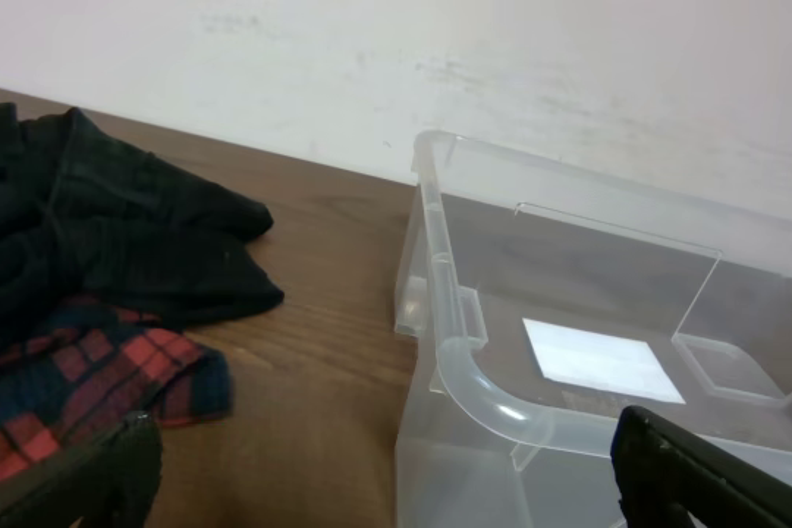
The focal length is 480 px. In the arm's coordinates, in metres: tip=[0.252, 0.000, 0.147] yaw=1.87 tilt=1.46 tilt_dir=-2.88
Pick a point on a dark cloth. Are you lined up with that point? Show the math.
Dark cloth: pixel (53, 214)
Going straight down, the gripper lands: below the image
Gap right in the image ≈ -0.154 m
Gap up in the image ≈ 0.158 m
Image right, in the arm's axes = (cos(yaw), sin(yaw)) = (cos(1.87), sin(1.87)) = (-0.295, 0.956)
Image up, in the arm's axes = (-sin(yaw), cos(yaw)) = (-0.956, -0.295)
Move = gap right · image right + gap up · image up = -0.154 · (-0.295, 0.956) + 0.158 · (-0.956, -0.295) = (-0.106, -0.194) m
Target = tip + move = (0.252, 0.000) + (-0.106, -0.194) = (0.146, -0.194) m
Length of the move = √((-0.106)² + (-0.194)²) = 0.221 m
Lined up (within 0.02 m)? 0.221 ≥ 0.02, so no
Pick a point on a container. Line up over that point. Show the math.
Container: pixel (603, 294)
Going straight down, the gripper lands: below the image
Gap right in the image ≈ 0.243 m
Gap up in the image ≈ 0.285 m
Image right, in the arm's axes = (cos(yaw), sin(yaw)) = (cos(1.87), sin(1.87)) = (-0.295, 0.956)
Image up, in the arm's axes = (-sin(yaw), cos(yaw)) = (-0.956, -0.295)
Move = gap right · image right + gap up · image up = 0.243 · (-0.295, 0.956) + 0.285 · (-0.956, -0.295) = (-0.344, 0.148) m
Target = tip + move = (0.252, 0.000) + (-0.344, 0.148) = (-0.092, 0.148) m
Length of the move = √((-0.344)² + 0.148²) = 0.374 m
Already lined up (within 0.02 m)? 0.374 ≥ 0.02, so no
